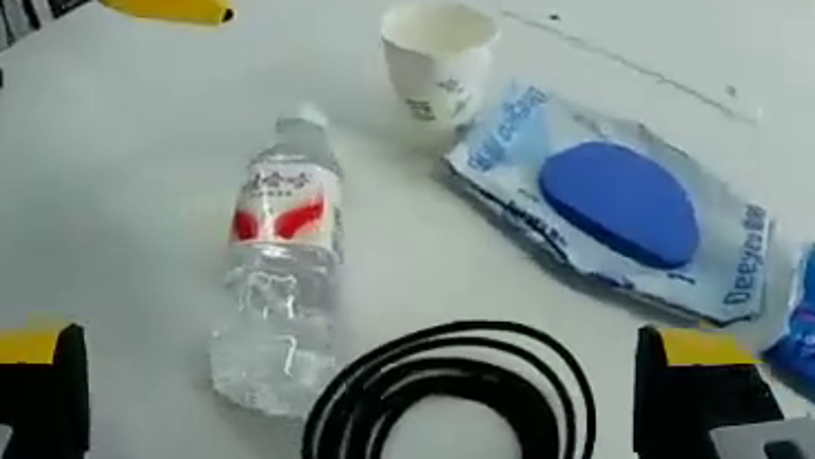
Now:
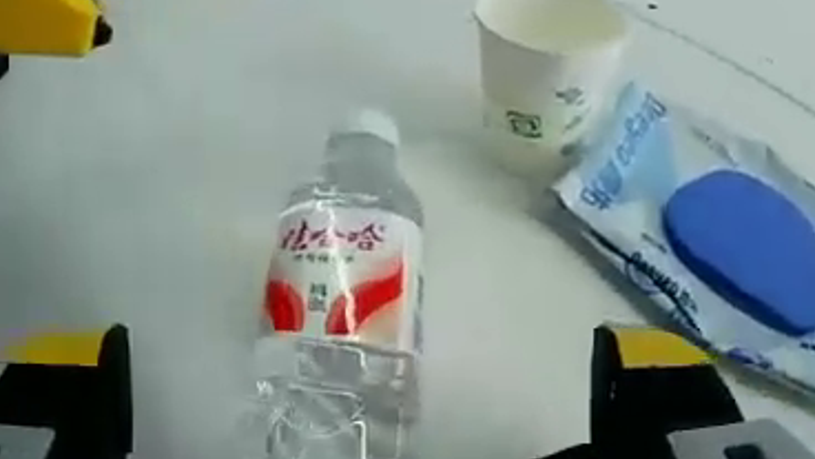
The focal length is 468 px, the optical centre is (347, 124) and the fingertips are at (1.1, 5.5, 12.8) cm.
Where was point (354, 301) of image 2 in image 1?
[291, 218]
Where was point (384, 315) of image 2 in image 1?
[311, 228]
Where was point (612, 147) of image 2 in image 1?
[494, 126]
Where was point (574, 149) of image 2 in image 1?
[465, 128]
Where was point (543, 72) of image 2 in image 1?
[429, 69]
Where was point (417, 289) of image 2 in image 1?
[334, 216]
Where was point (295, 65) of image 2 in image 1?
[250, 74]
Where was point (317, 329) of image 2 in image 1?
[266, 237]
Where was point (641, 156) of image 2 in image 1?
[522, 132]
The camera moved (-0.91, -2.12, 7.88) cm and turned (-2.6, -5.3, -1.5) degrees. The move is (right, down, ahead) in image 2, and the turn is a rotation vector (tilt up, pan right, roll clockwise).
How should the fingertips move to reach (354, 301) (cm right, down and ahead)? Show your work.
In image 1: (291, 218)
Lens distortion: small
With the camera's turn undone = (291, 218) rotated by (2.6, 5.3, 1.5) degrees = (333, 195)
Shift in y = 195 - 301 = -106 px
Pixels from centre = 195 - 124 = 71 px
Depth = (focal length * move down - pixels from centre * move ahead) / shift = (468 * (-2.12) - 71 * 7.88) / (-106) = (-992.16 - 559.48) / (-106) = -1551.64 / (-106) = 14.6 cm
Right of the camera ≈ 0.2 cm
Down from the camera ≈ 5.8 cm
From the fingertips = (right, down, depth) - fingertips = (0.2, 5.8, 14.6) - (1.1, 5.5, 12.8) = (-0.9, 0.3, 1.8) cm
Between the fingers? no
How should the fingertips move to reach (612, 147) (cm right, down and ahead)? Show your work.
In image 1: (494, 126)
Lens distortion: too large to triangulate
Estimated depth ≈ 20.9 cm
Right of the camera ≈ 13.3 cm
Down from the camera ≈ 1.2 cm
From the fingertips = (right, down, depth) - fingertips = (13.3, 1.2, 20.9) - (1.1, 5.5, 12.8) = (12.2, -4.3, 8.1) cm
Between the fingers? no
